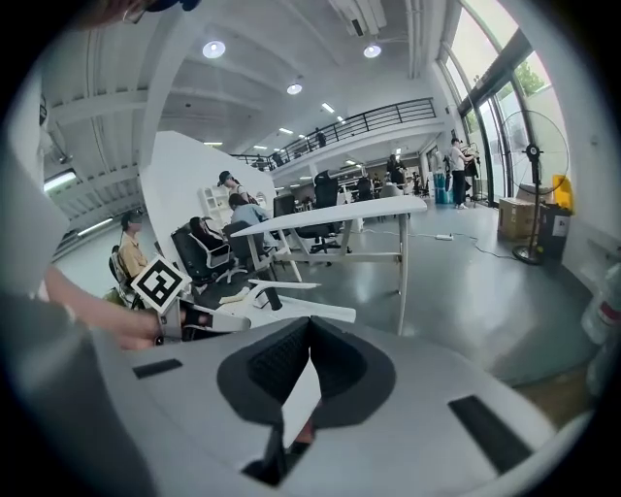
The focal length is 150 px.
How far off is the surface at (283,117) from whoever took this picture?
~5.29 metres.
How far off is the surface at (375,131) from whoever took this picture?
~4.02 metres.
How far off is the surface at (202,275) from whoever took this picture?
~2.08 metres.
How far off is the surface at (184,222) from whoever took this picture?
~2.53 metres.
